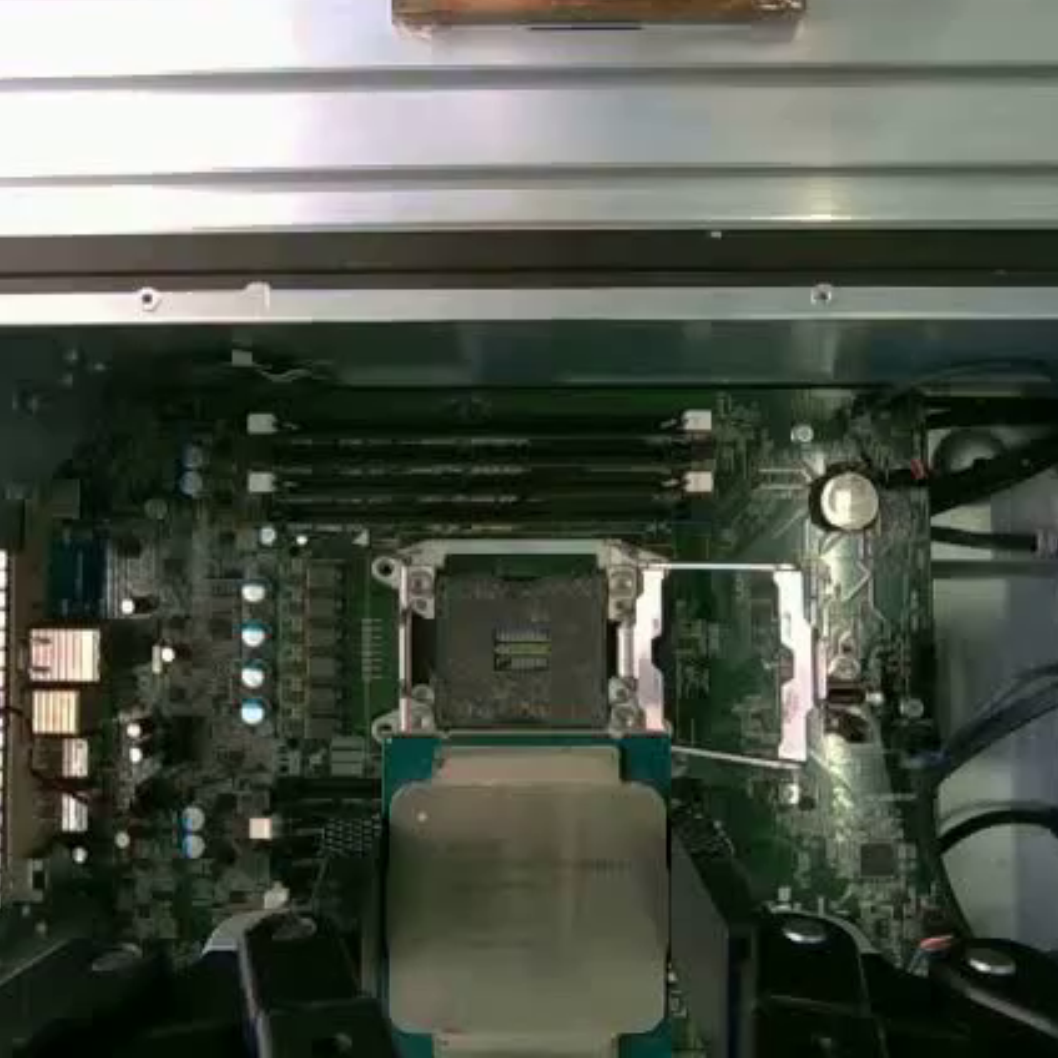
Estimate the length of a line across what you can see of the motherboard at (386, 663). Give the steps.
Real size ≈ 30.0 cm
Opposite edges: (31, 661), (931, 667)
Size in pixels = √((931 - 31)² + (667 - 661)²) = 900 px
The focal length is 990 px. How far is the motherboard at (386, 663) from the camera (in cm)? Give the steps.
Distance from the camera = focal length · real size / size in pixels = 990 · 30.0 / 900 = 33.0 cm
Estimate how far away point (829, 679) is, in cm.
33.9
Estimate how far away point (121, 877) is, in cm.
34.0
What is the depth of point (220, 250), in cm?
20.2
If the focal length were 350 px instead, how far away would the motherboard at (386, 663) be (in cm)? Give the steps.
Distance from the camera = focal length · real size / size in pixels = 350 · 30.0 / 900 = 11.7 cm
